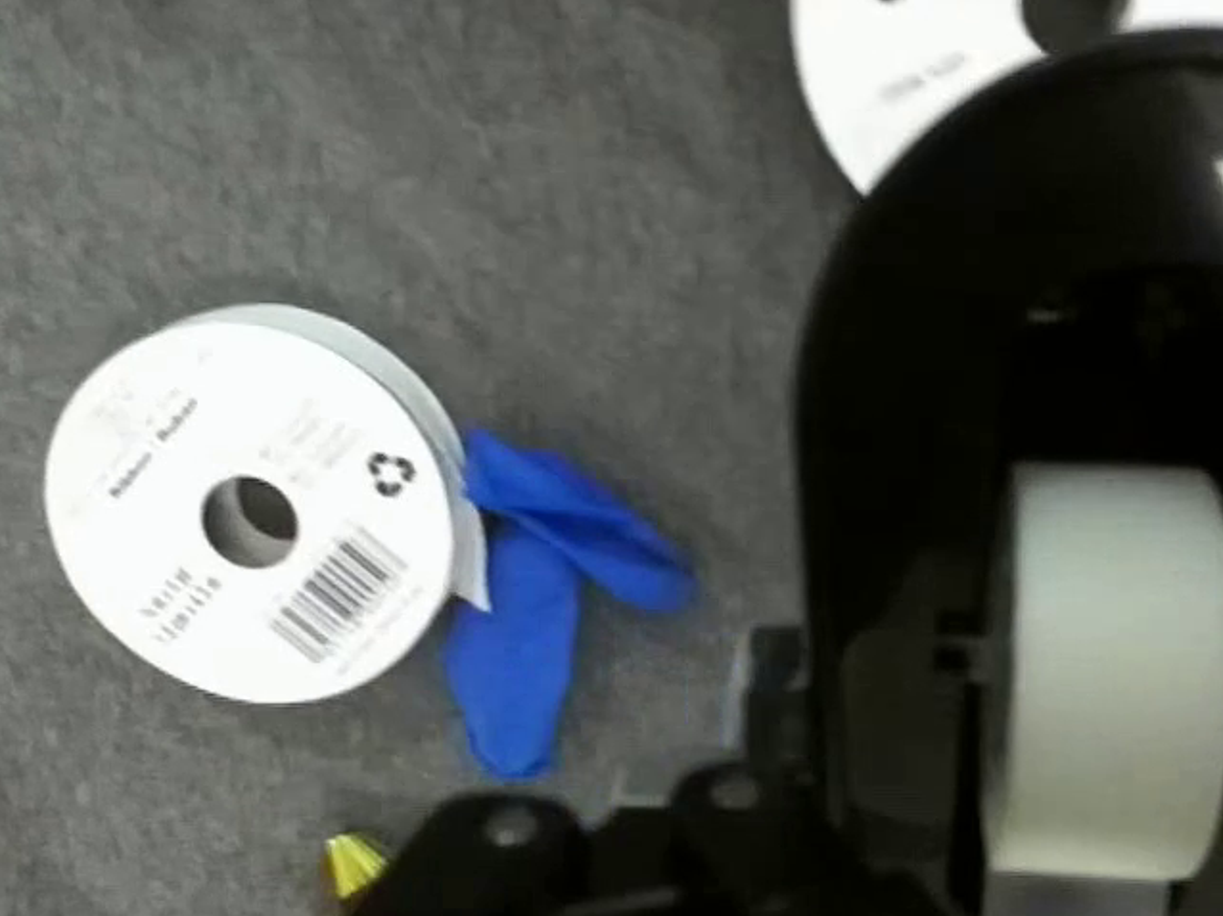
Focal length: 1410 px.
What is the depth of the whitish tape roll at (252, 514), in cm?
27.7
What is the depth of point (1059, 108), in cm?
11.5
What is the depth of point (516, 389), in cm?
29.7
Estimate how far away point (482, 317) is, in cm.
29.2
